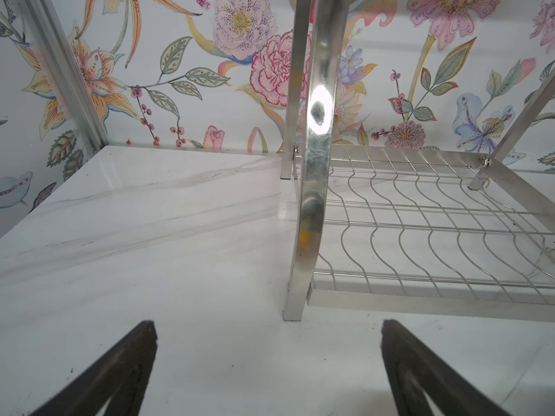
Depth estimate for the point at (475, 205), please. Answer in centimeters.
42.9

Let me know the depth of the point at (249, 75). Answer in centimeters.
46.8

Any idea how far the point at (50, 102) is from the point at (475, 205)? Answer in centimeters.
82.0

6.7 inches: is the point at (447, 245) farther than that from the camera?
Yes.

